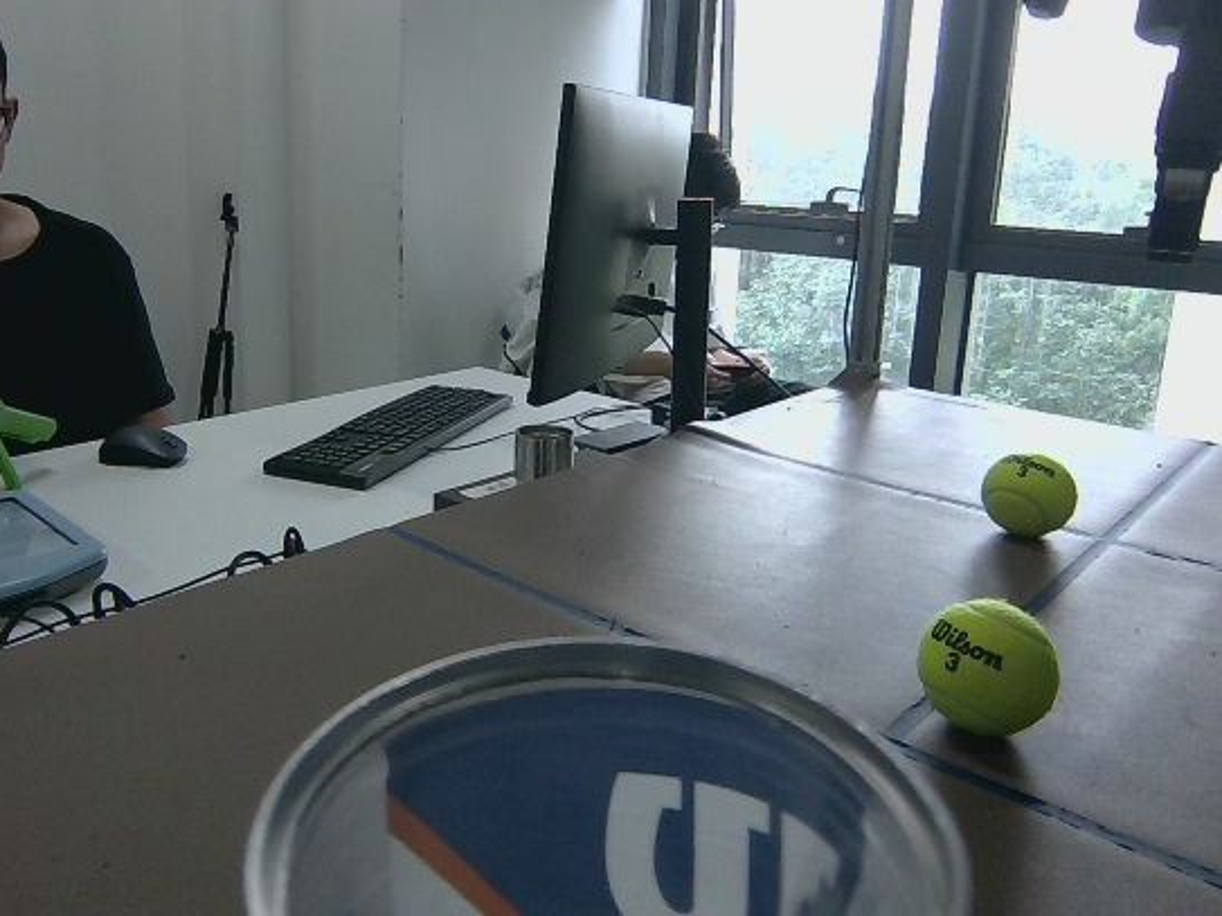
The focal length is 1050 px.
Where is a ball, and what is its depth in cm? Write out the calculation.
Location: (989, 669)
Edges: (928, 697), (1047, 637)
Size in pixels = √((1047 - 928)² + (697 - 637)²) = 133 px
Actual size ≈ 6.5 cm
Distance = focal length · actual size / size in pixels = 1050 · 6.5 / 133 = 51.3 cm
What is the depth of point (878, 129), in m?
1.278
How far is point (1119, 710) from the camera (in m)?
0.570
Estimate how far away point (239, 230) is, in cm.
270.0
